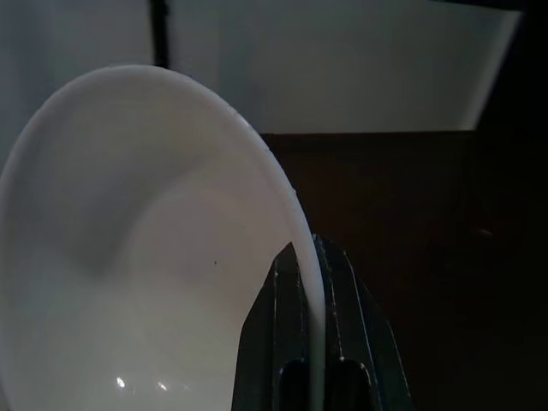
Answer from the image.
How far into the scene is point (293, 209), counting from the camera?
approximately 77mm
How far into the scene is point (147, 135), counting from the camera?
approximately 116mm
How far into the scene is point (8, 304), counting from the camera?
approximately 132mm
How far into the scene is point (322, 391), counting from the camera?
approximately 71mm
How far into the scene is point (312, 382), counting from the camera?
approximately 70mm
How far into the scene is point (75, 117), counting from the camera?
approximately 114mm
